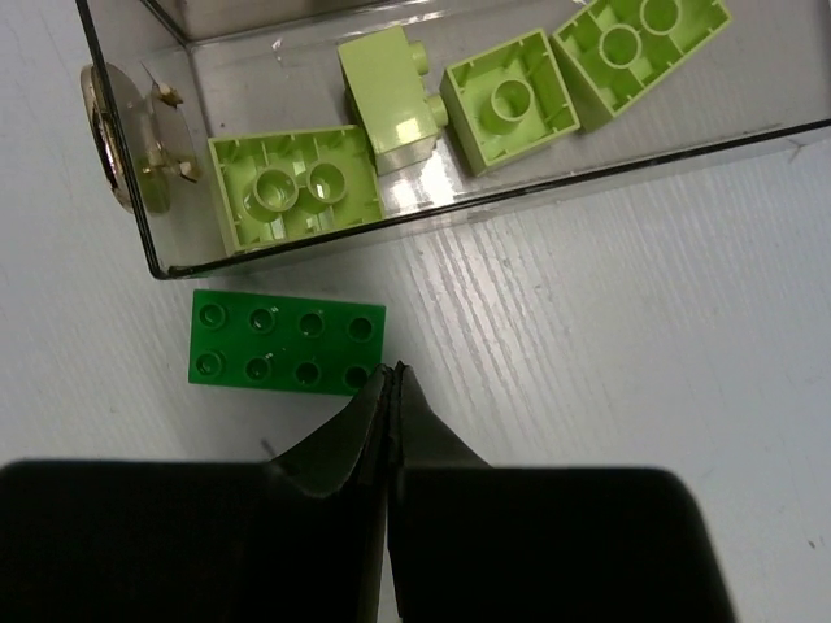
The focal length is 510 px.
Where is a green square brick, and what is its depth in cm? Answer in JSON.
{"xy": [507, 96], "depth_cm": 15.7}
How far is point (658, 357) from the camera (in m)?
0.186
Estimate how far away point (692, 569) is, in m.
0.031
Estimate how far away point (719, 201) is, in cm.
18.2
